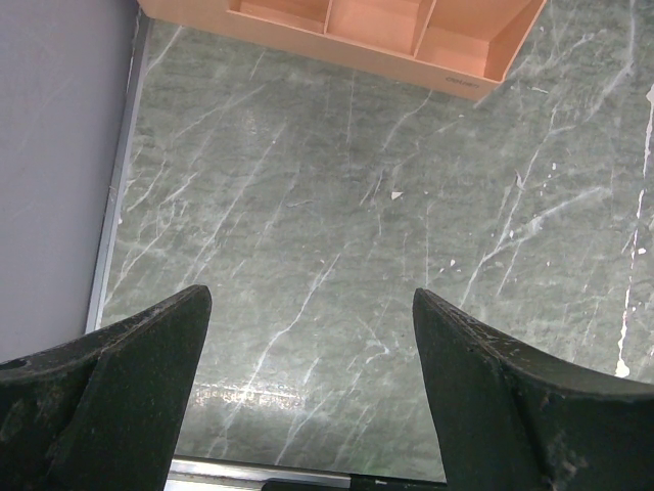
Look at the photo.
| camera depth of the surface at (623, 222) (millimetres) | 408 |
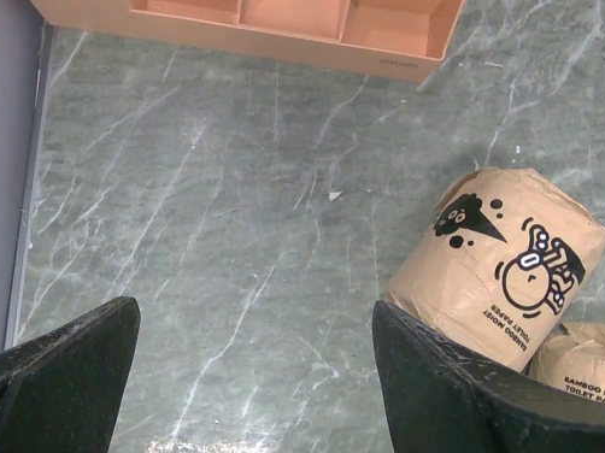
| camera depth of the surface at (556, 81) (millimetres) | 438 |
